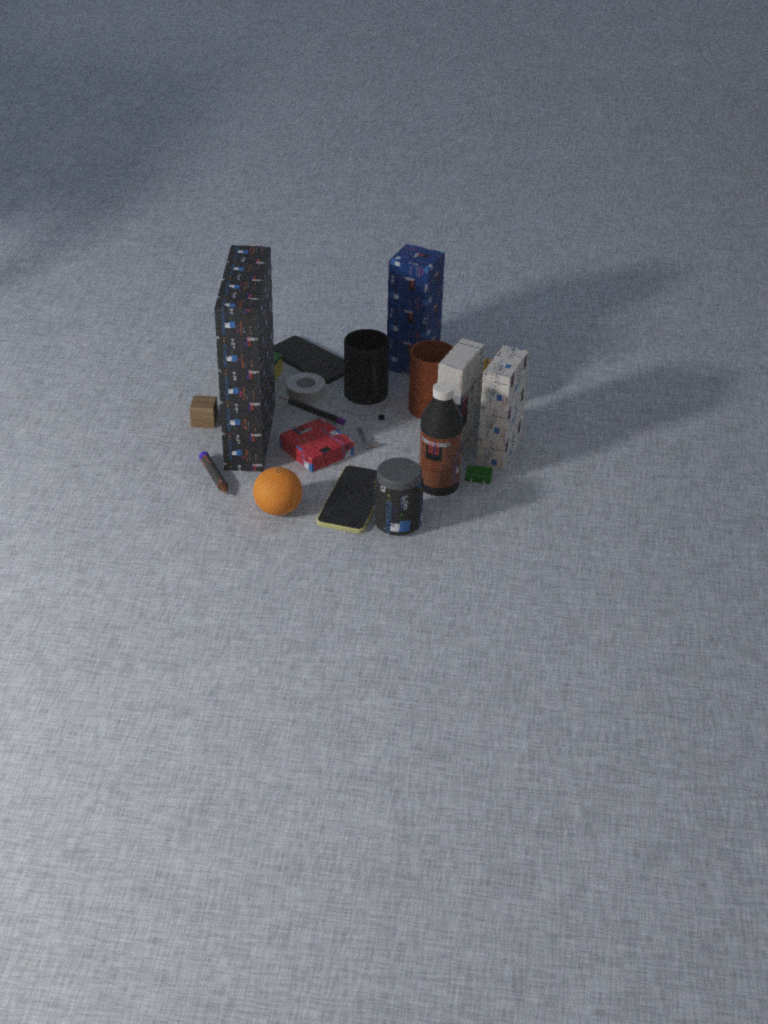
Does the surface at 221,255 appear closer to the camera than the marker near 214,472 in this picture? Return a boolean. False
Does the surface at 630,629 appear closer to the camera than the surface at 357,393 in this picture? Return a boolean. True
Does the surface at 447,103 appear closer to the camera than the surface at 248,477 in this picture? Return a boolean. False
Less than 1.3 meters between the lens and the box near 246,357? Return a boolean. False
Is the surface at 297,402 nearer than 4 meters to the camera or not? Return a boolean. True
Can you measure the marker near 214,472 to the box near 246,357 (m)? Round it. 0.2 meters
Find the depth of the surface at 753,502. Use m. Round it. 2.1 meters
